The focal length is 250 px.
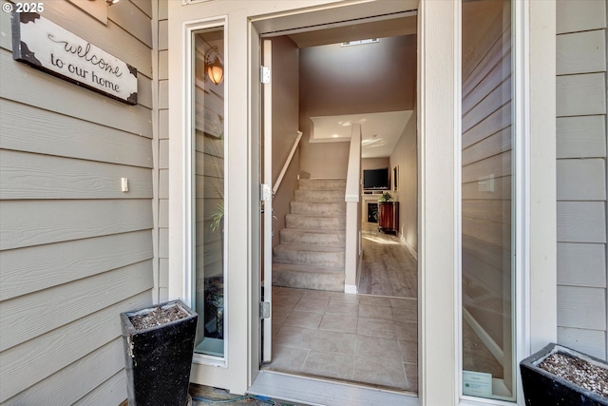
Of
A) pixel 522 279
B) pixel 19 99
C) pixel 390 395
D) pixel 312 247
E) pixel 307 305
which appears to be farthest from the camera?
pixel 312 247

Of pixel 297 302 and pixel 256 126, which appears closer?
pixel 256 126

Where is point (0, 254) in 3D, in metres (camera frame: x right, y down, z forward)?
(-1.02, 0.17, 0.84)

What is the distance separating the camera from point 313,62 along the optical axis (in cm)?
418

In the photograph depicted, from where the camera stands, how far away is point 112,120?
1.21m

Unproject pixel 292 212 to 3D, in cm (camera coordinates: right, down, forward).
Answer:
(-18, 15, 388)

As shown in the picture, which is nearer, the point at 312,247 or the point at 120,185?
the point at 120,185

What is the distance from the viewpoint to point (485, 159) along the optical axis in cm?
120

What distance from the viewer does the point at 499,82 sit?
3.86 ft

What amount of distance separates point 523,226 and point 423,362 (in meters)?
0.75

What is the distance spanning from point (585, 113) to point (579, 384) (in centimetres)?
102

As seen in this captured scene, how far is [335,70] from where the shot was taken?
4.29m

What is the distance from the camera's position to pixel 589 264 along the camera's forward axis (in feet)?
3.39

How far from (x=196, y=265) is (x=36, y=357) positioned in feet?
2.19

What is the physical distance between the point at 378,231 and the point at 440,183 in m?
6.85

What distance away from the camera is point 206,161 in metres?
1.47

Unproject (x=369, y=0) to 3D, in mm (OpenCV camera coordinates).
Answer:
(306, -950, 1172)

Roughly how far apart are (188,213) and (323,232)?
226cm

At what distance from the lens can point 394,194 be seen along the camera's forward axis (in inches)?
300

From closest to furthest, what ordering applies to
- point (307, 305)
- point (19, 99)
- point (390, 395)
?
point (19, 99) → point (390, 395) → point (307, 305)

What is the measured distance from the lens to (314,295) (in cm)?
273

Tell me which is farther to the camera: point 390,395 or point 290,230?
point 290,230

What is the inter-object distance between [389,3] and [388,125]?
5464mm
